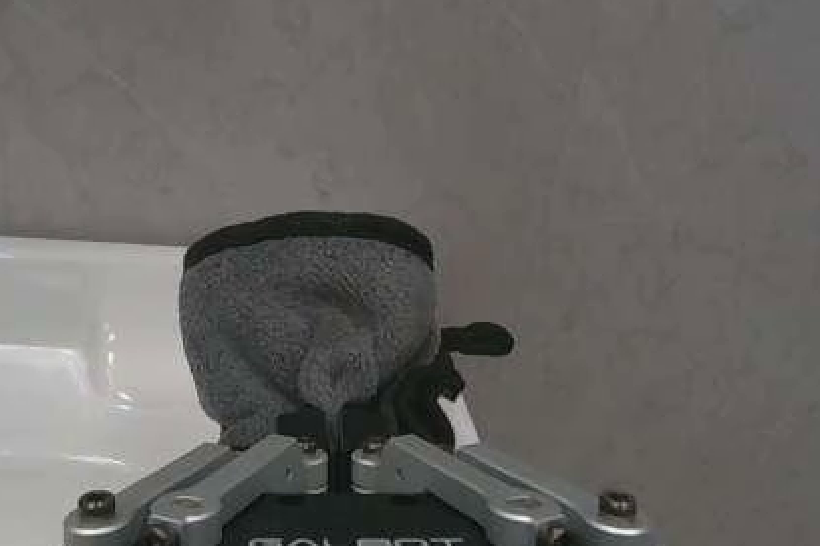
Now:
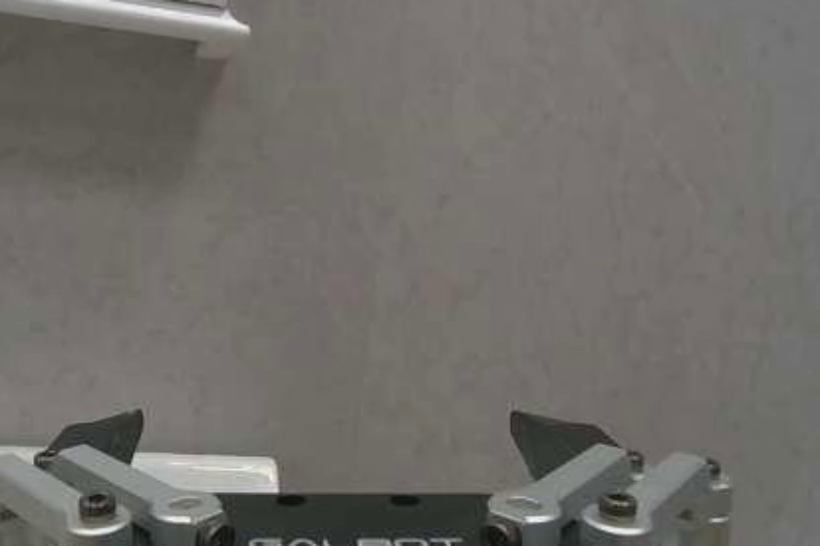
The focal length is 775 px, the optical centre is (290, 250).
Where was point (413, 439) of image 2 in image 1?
[619, 236]
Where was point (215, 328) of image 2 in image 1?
[350, 78]
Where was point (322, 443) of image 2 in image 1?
[492, 239]
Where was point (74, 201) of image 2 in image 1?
out of view
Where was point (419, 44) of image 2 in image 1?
out of view
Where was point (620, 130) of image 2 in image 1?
out of view
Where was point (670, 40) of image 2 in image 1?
out of view
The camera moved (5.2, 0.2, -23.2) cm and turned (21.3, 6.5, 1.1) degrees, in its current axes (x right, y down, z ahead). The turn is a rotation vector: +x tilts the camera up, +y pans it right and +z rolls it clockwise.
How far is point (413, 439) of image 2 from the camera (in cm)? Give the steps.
In image 1: (619, 236)
Lens distortion: small
Corrected for the turn = (619, 236) rotated by (-21.3, -6.5, -1.1) degrees = (538, 525)
Parallax in x = 538 - 413 = 125 px
Pixels from centre = 538 - 290 = 248 px
Depth = (focal length · move right - pixels from centre · move ahead) / parallax = (775 · 5.2 - 248 · (-23.2)) / 125 = (4030 - (-5753.6)) / 125 = 9783.6 / 125 = 78.3 cm
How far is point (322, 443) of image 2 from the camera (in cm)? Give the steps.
In image 1: (492, 239)
Lens distortion: small
Corrected for the turn = (492, 239) rotated by (-21.3, -6.5, -1.1) degrees = (412, 533)
Parallax in x = 412 - 322 = 90 px
Pixels from centre = 412 - 290 = 122 px
Depth = (focal length · move right - pixels from centre · move ahead) / parallax = (775 · 5.2 - 122 · (-23.2)) / 90 = (4030 - (-2830.4)) / 90 = 6860.4 / 90 = 76.2 cm
